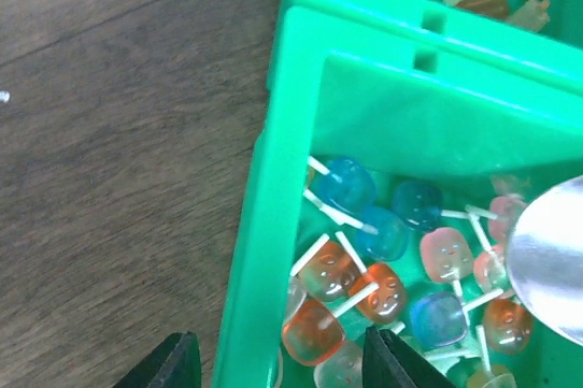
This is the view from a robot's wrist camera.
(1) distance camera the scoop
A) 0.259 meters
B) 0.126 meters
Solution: B
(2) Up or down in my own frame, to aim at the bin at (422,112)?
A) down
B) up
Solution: B
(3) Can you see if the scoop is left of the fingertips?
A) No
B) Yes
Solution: A
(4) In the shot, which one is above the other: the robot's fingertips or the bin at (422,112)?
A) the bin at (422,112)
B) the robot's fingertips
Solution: A
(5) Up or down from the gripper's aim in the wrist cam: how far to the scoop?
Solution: up: 0.006 meters
